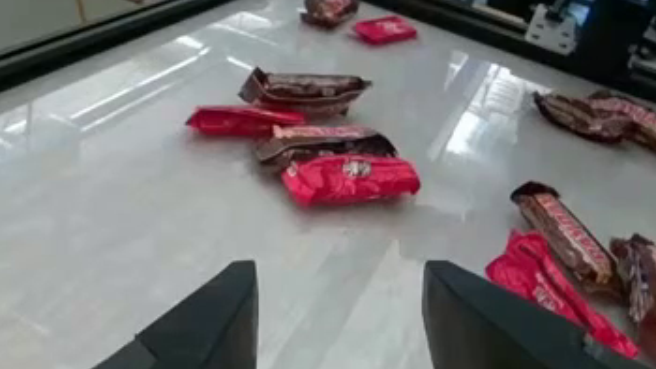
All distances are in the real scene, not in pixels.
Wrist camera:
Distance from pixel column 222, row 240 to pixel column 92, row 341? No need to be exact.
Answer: Best guess: 9 cm.
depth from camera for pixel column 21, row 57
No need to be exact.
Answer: Its depth is about 39 cm.
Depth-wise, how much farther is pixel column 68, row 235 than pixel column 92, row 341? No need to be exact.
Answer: It's 5 cm deeper.
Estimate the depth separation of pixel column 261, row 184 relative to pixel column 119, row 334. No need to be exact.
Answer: 11 cm, approximately.
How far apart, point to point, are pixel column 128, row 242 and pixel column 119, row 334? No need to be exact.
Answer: They're about 6 cm apart.
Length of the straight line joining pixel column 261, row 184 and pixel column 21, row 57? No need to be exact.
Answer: Best guess: 19 cm.
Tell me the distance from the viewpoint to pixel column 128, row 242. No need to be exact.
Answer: Somewhere near 29 cm.
